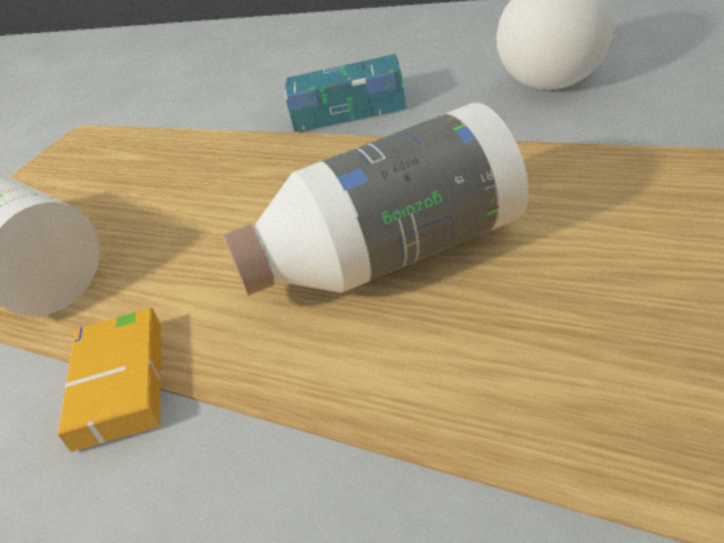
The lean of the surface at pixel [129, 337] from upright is 90 deg.
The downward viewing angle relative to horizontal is 40 deg.
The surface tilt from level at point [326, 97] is 90 deg.
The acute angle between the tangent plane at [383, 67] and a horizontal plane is 1 deg.
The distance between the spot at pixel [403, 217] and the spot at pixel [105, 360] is 144 millimetres.
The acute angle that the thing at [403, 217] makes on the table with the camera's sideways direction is 24 deg.
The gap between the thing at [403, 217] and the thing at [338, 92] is 103 millimetres.
